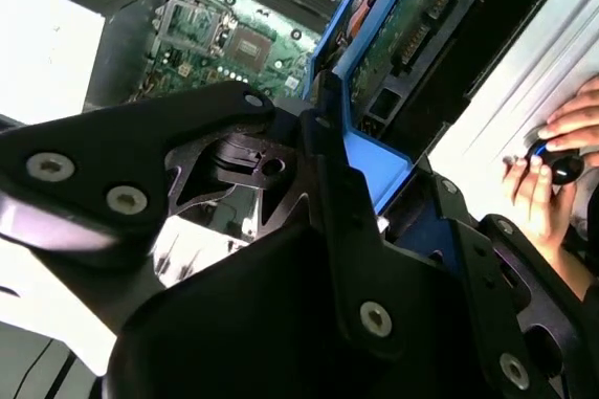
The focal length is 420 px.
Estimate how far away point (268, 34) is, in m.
0.438
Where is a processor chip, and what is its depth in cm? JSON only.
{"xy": [249, 47], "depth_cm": 44.4}
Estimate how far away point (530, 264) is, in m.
0.110
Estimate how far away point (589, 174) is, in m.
0.737
